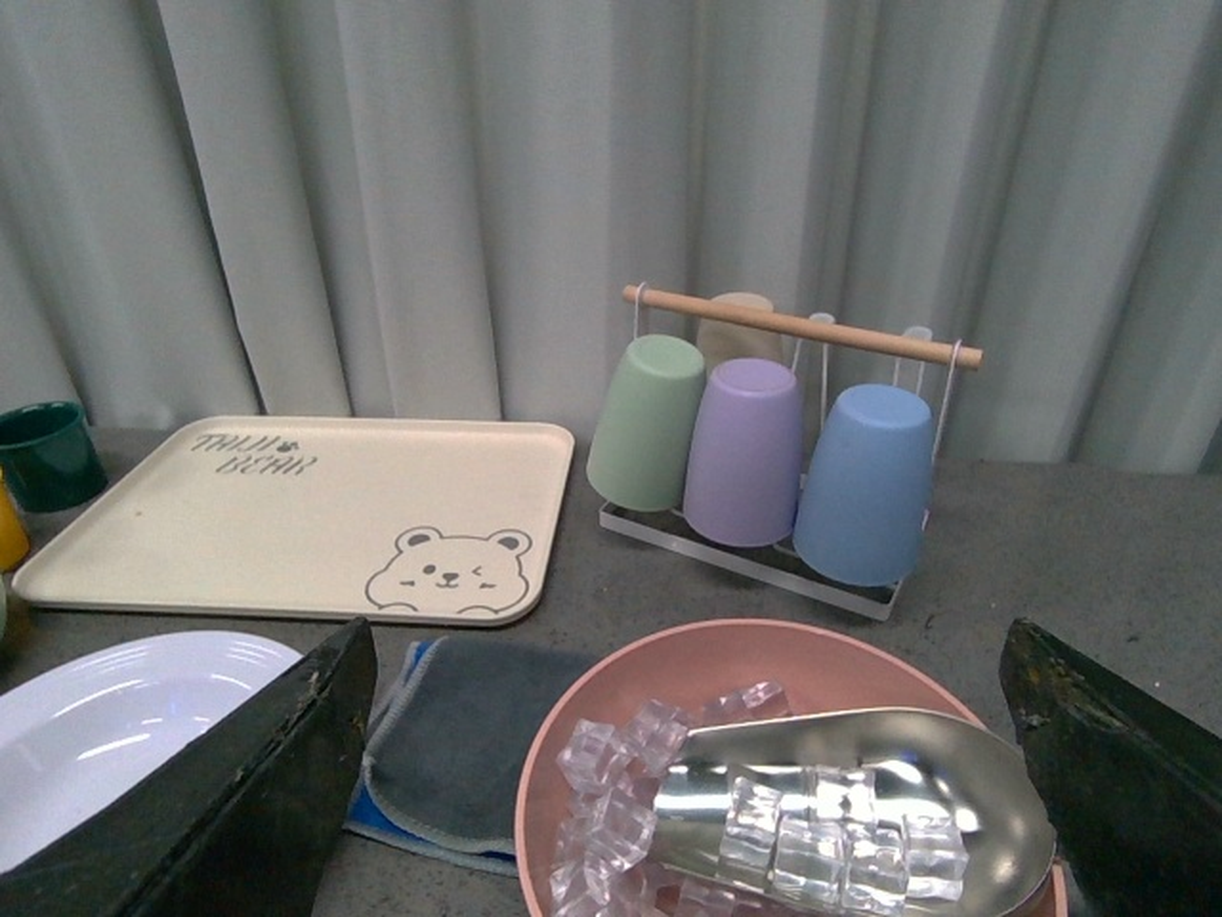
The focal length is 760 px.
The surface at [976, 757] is 10.8 cm above the table.
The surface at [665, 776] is 7.4 cm above the table.
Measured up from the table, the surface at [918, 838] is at 8.6 cm.
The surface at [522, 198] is 19.9 cm above the table.
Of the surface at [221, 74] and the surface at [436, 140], the surface at [436, 140] is lower.
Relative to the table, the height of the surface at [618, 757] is 7.1 cm.
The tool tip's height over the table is 27.9 cm.
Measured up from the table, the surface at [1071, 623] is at 0.0 cm.
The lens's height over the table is 35.2 cm.
